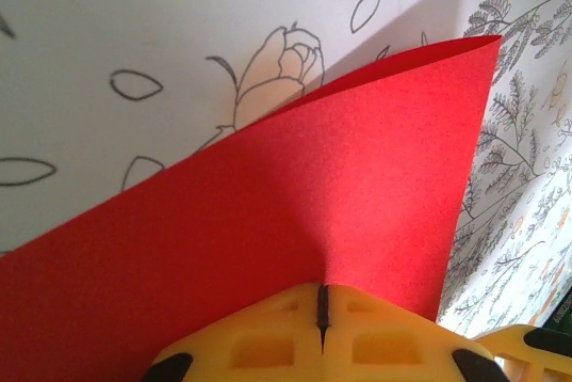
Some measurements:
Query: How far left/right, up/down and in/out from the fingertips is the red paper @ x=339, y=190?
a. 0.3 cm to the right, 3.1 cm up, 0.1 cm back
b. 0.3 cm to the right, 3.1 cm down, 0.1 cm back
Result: a
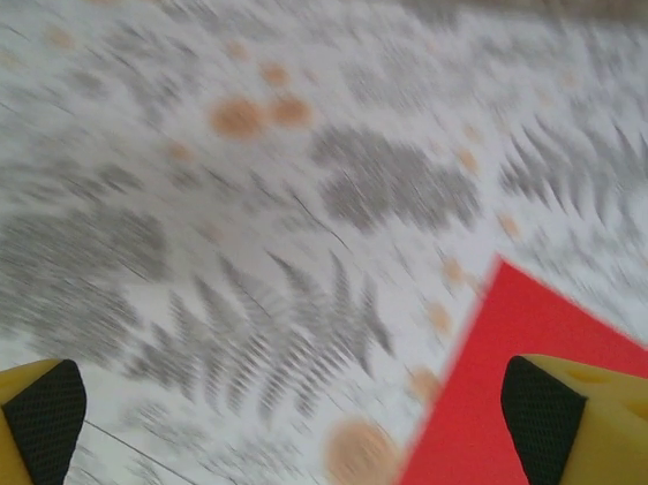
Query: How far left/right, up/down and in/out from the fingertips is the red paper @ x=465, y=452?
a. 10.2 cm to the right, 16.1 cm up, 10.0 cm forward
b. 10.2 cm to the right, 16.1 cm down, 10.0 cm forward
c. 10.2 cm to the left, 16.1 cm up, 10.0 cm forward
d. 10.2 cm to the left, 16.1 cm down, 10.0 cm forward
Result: b
